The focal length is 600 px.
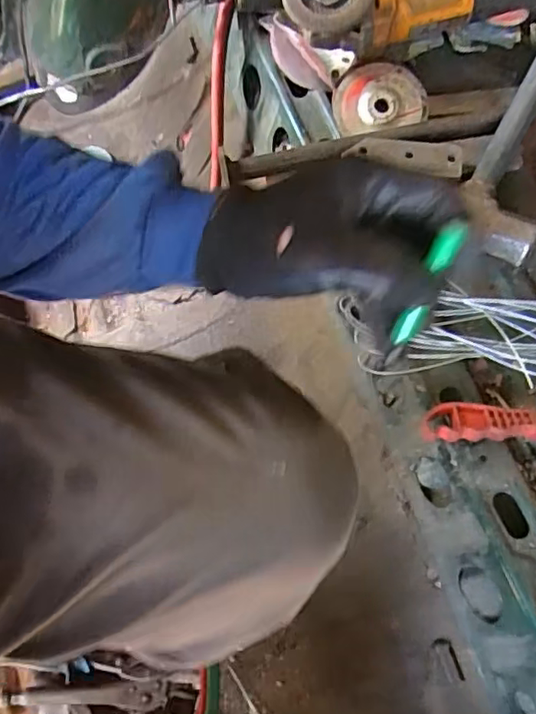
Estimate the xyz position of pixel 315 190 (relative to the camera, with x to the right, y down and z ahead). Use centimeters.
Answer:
(2.4, -8.7, 32.0)

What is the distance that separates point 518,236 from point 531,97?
0.155 meters

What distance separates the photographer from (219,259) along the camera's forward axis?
1.103 feet

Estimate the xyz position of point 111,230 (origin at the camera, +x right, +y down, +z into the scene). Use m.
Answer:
(-0.089, -0.070, 0.332)

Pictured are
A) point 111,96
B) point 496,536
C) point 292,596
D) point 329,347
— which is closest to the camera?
point 292,596

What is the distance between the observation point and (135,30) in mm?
872

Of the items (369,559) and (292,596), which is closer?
(292,596)

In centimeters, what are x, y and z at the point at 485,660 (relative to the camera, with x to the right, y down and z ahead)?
(18.8, 26.6, 53.0)

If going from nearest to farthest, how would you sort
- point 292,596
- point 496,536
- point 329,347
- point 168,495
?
point 168,495 < point 292,596 < point 496,536 < point 329,347

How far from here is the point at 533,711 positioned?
0.488m

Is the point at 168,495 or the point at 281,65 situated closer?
the point at 168,495

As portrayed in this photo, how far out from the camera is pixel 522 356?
54.4 cm

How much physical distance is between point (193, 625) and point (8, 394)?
17.4 centimetres

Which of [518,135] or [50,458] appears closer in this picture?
[50,458]

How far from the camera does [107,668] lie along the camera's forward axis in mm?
674

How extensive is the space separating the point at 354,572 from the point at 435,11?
1.884ft

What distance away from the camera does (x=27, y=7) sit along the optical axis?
0.906m

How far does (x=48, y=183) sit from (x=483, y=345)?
394mm

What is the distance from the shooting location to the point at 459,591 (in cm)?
55.3

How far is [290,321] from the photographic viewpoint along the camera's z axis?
71.0 centimetres

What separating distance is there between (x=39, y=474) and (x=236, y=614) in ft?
0.453

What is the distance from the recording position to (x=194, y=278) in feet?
1.166

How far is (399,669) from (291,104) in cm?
61.0
